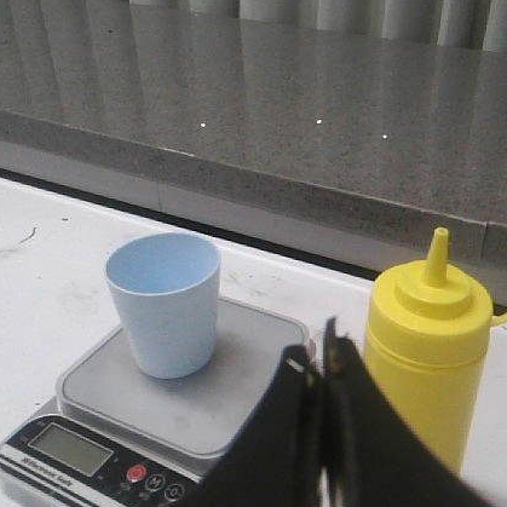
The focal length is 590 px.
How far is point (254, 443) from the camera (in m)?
0.079
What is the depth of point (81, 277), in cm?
58.9
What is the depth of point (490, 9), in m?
1.048
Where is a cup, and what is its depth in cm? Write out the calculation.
Pixel: (165, 303)
Edges: (163, 232), (163, 379)
Size in pixels = 379 − 232 = 147 px
Real size ≈ 10.3 cm
Depth = focal length × real size / size in pixels = 590 × 10.3 / 147 = 41.3 cm
